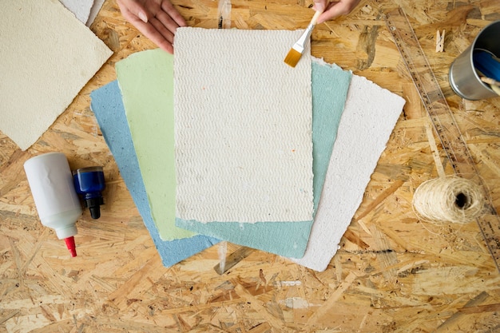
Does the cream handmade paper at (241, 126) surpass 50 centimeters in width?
nope
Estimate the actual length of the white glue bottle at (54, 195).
15.5 centimeters
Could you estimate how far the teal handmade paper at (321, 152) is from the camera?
66.4 centimeters
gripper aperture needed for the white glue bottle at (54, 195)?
6.1 centimeters
